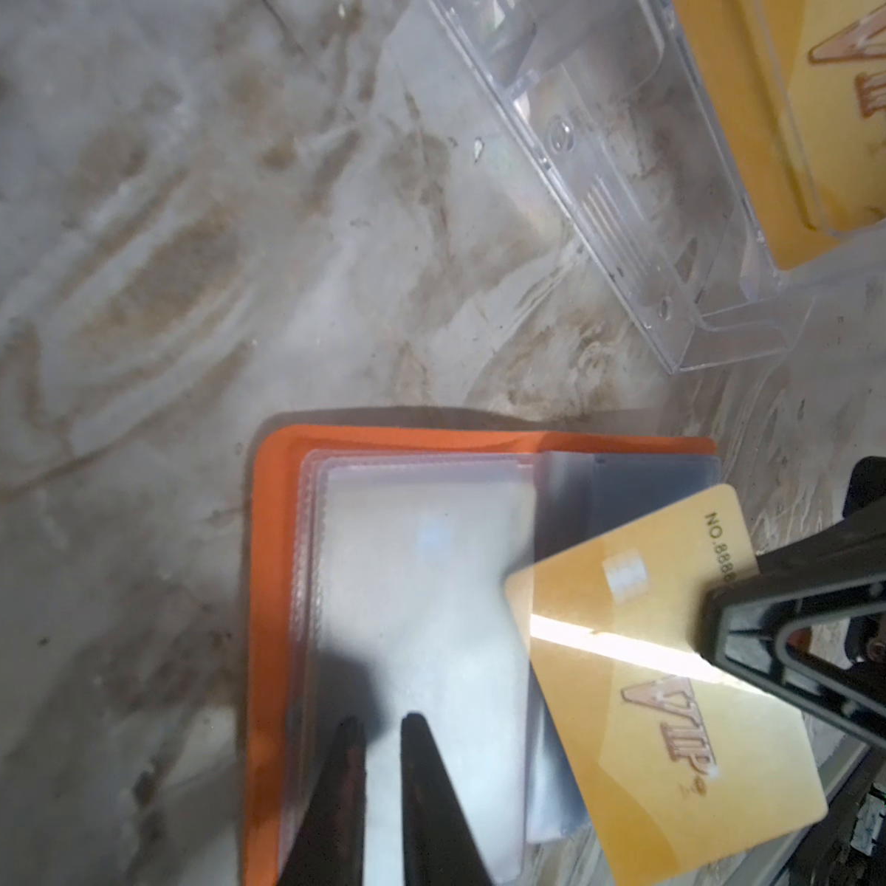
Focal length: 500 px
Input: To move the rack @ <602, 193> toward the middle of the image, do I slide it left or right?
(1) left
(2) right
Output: 1
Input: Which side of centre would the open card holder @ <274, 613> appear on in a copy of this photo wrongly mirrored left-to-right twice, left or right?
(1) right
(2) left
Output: 2
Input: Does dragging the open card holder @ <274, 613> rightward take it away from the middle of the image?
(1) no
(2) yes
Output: 1
